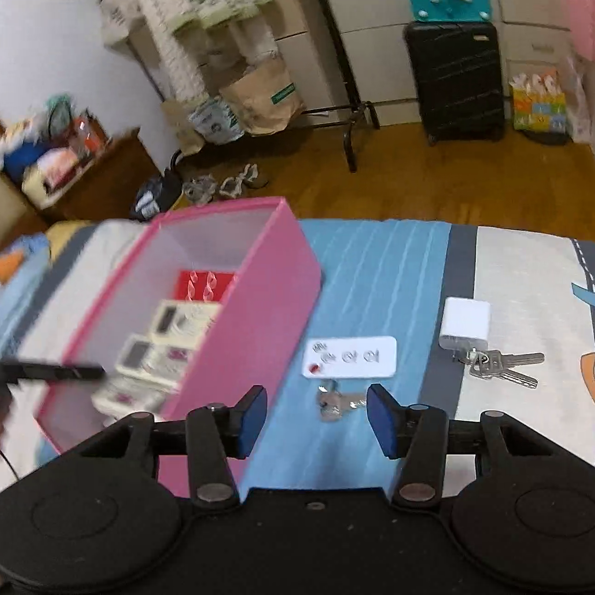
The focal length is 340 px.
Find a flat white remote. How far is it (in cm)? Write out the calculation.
Position in the image: (350, 357)
Opposite edges: (302, 358), (396, 357)
Span in the image = √((396 − 302)² + (358 − 357)²) = 94 px
Actual span ≈ 8.3 cm
Distance from the camera = focal length × actual span / span in the image = 340 × 8.3 / 94 = 30.0 cm
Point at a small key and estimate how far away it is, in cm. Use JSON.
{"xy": [336, 404], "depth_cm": 26.9}
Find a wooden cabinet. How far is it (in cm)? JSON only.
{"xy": [90, 181], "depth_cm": 88.1}
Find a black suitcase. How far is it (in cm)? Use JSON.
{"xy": [458, 76], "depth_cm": 91.9}
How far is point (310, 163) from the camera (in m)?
1.331
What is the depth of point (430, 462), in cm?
6.6
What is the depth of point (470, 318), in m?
0.258
